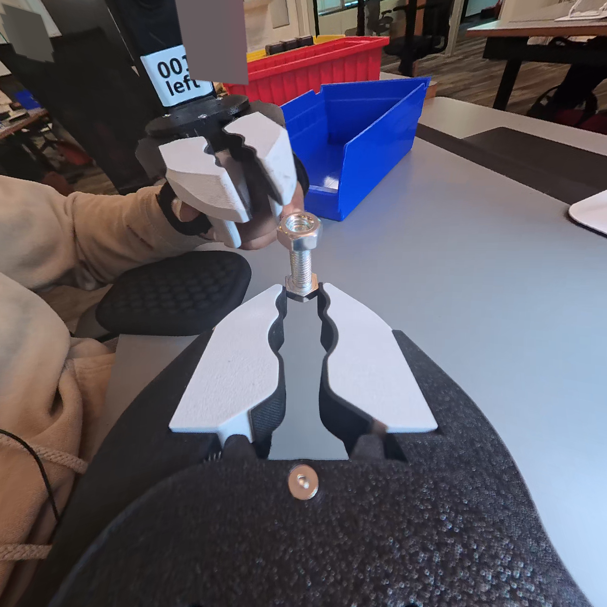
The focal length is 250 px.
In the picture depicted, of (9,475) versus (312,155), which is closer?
(9,475)

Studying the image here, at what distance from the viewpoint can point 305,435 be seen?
0.191m

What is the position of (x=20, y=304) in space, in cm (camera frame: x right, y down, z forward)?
(-26.6, 0.1, 23.9)

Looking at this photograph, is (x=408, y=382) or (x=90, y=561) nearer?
(x=90, y=561)

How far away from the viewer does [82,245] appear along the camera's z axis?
32.0cm

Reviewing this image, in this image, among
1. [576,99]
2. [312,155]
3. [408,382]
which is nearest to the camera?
[408,382]

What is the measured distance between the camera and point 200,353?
84 mm

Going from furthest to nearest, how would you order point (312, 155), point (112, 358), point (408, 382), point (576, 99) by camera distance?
point (576, 99), point (312, 155), point (112, 358), point (408, 382)

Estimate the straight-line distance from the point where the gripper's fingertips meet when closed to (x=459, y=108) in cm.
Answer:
71.5

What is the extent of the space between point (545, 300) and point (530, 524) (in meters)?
0.260

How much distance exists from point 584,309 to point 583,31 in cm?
178.7

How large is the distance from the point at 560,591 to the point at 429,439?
0.026m

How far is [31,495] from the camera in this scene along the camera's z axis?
0.163 meters

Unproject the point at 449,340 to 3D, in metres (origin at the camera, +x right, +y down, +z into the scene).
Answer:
(0.127, 0.033, 0.222)

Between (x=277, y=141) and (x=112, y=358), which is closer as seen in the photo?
(x=277, y=141)

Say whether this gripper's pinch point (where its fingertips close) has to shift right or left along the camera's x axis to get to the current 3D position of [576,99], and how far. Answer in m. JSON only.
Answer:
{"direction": "right", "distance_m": 1.593}

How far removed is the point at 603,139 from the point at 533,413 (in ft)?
1.633

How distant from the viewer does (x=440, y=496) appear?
0.156ft

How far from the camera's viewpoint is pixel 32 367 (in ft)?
0.728

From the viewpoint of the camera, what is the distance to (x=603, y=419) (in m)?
0.168

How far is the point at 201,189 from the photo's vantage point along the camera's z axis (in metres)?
0.116

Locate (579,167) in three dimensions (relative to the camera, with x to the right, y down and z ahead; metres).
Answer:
(0.388, -0.191, 0.357)

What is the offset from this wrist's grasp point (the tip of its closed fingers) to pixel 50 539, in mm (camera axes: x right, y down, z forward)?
(-168, 165, 25)

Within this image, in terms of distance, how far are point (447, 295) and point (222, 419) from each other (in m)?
0.253

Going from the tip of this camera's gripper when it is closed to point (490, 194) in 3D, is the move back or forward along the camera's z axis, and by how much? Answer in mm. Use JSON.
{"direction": "forward", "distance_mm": 207}

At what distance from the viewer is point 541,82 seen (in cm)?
281.0

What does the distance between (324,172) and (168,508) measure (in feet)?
1.700
